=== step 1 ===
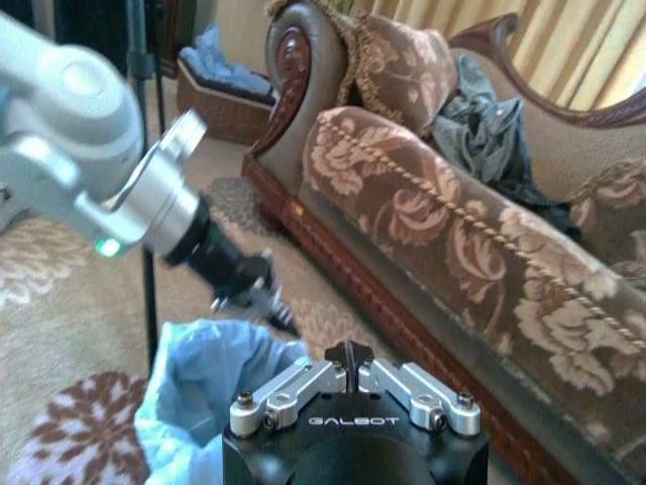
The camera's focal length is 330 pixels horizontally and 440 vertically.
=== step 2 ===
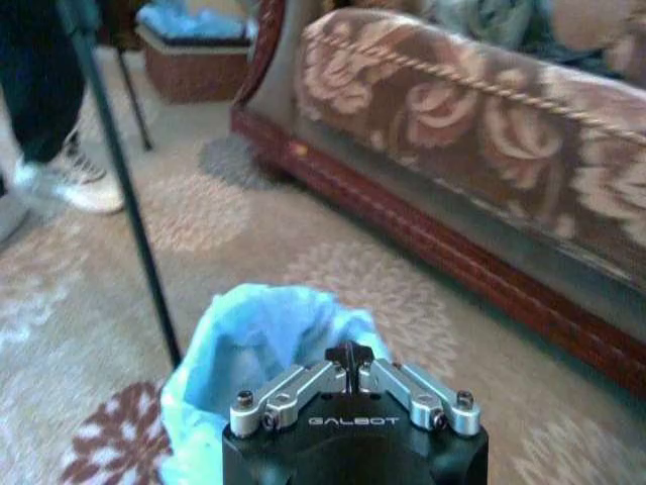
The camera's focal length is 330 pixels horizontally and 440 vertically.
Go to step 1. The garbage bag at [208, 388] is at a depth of 43.8 centimeters.
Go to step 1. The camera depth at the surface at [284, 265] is 113.8 centimeters.
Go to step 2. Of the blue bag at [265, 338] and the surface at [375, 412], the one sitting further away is the blue bag at [265, 338].
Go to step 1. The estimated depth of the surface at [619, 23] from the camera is 163.5 centimeters.
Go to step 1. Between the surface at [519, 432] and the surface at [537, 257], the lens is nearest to the surface at [537, 257].
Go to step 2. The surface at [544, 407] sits 71.5 centimeters from the camera.
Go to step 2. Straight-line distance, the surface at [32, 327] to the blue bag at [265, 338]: 53.3 centimeters.
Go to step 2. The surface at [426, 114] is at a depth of 69.0 centimeters.
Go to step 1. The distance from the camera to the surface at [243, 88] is 161.2 centimeters.
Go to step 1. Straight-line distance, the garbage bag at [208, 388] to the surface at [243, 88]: 140.4 centimeters.
